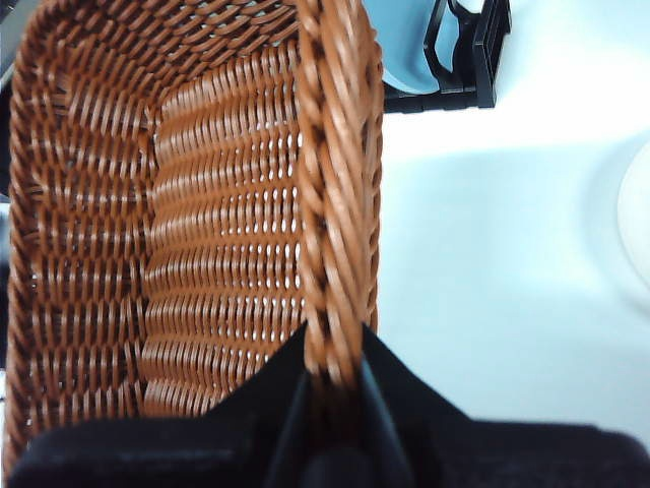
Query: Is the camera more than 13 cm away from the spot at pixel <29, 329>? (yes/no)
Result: Yes.
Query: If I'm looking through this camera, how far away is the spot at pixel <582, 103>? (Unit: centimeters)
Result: 41.7
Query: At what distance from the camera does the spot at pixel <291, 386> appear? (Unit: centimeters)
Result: 9.1
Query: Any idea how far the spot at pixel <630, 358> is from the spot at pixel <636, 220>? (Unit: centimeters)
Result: 10.4
